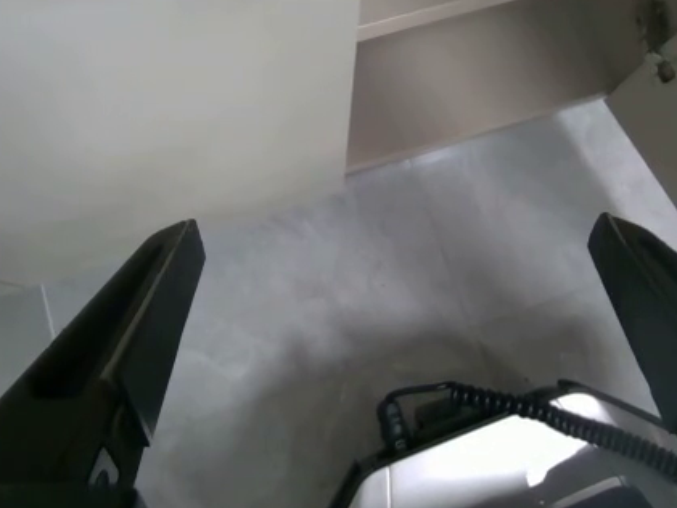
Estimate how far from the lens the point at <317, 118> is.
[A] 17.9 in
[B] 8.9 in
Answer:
A
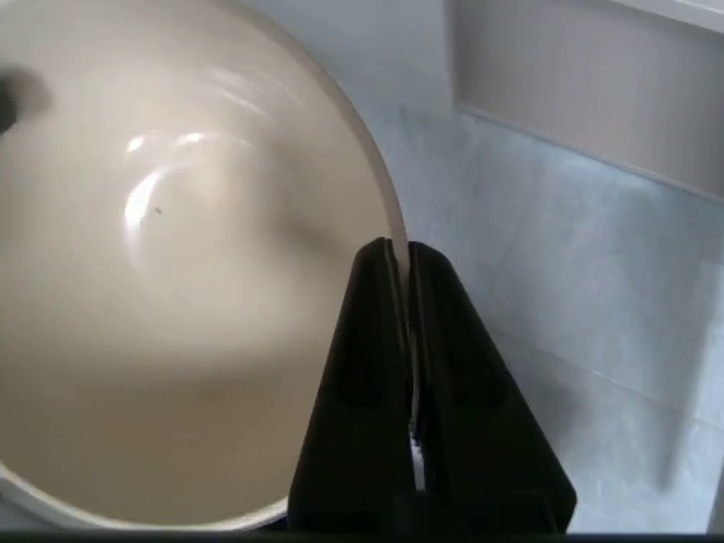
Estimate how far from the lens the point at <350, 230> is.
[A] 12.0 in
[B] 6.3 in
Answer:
B
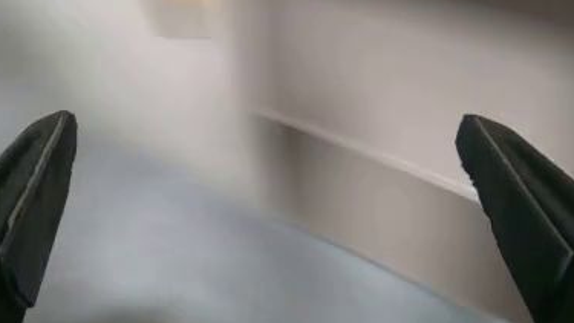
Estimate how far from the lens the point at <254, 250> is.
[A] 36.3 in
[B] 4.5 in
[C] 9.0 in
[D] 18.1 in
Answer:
A
